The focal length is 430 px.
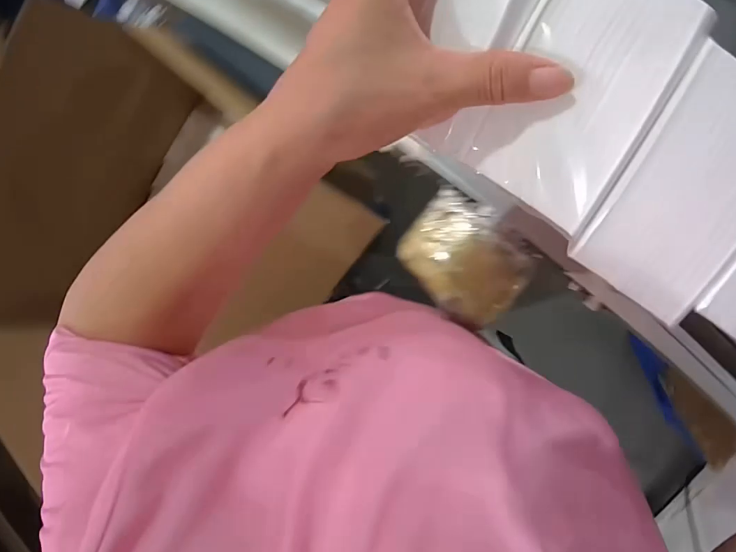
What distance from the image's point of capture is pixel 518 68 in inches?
5.58

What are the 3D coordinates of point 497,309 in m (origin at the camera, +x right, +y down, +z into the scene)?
(0.140, 0.037, 0.452)

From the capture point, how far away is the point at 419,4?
6.33 inches

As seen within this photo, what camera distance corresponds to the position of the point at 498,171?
0.177 metres

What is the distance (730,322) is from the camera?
0.148m

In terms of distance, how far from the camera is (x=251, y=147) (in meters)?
0.160

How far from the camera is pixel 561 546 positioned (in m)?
0.167

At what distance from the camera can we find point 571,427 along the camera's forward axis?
0.238 metres

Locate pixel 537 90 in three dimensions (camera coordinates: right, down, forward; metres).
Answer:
(0.063, -0.072, 0.144)

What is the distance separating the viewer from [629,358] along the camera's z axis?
1.025 meters

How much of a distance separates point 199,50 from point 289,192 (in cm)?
47.6

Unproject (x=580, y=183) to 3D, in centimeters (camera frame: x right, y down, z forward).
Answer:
(8.6, -3.8, 15.6)

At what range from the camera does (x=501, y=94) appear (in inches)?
5.81
